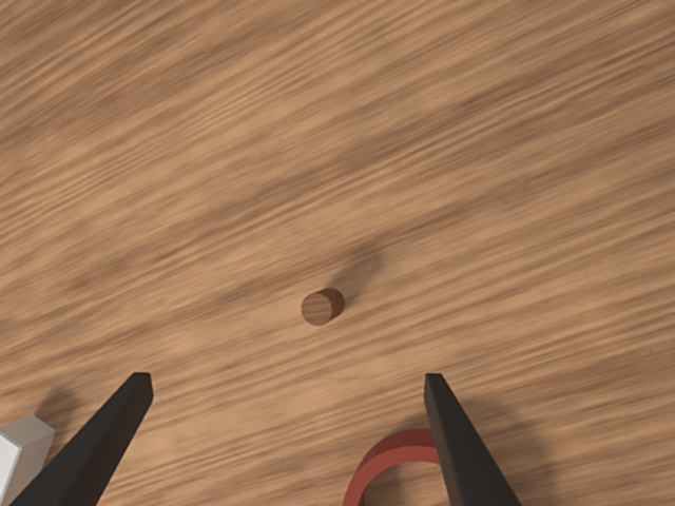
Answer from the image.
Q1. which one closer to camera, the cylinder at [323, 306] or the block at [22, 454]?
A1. I'd say the cylinder.

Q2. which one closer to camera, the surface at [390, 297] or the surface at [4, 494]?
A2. I'd say the surface at [390, 297].

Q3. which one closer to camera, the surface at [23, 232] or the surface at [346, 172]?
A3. I'd say the surface at [346, 172].

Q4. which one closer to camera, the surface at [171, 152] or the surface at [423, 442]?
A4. I'd say the surface at [423, 442].

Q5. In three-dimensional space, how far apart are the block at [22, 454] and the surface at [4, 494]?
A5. Looks like 3.1 cm.

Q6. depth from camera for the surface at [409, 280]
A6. It's 28.7 cm away.

